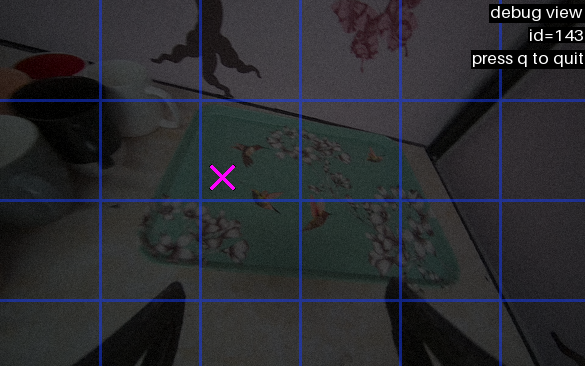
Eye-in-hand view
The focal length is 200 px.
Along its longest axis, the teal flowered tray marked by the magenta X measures 45.0 cm.
